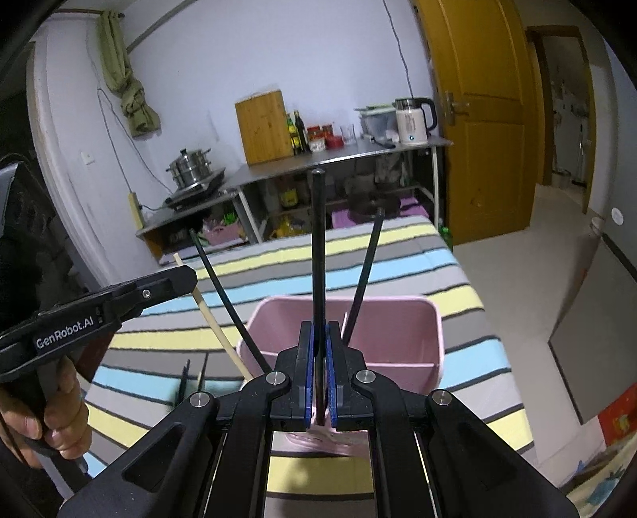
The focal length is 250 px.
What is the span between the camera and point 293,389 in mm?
74

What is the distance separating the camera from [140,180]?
1245 mm

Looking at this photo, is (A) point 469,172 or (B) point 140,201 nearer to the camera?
(A) point 469,172

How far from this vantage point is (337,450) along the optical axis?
20.2cm

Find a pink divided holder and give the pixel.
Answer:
[398,318]

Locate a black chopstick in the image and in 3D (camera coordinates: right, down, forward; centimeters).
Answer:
[318,247], at (0.1, -0.7, 9.3)

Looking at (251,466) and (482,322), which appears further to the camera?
(482,322)

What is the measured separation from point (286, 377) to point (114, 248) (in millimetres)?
1493

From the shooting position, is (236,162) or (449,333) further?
(236,162)

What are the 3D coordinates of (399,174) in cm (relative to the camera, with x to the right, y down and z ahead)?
(51.9, -57.5, 139.4)

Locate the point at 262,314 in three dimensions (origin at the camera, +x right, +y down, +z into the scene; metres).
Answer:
(-0.047, 0.042, 0.209)

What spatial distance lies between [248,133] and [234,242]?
70.9 cm

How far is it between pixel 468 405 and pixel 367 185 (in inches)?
55.01

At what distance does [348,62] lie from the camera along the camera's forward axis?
43.06 inches

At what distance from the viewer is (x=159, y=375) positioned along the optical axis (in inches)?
13.10

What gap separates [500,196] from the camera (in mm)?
1239

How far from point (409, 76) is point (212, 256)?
1549 mm

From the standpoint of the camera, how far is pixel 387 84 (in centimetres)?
116.9

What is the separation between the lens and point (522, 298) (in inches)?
38.70
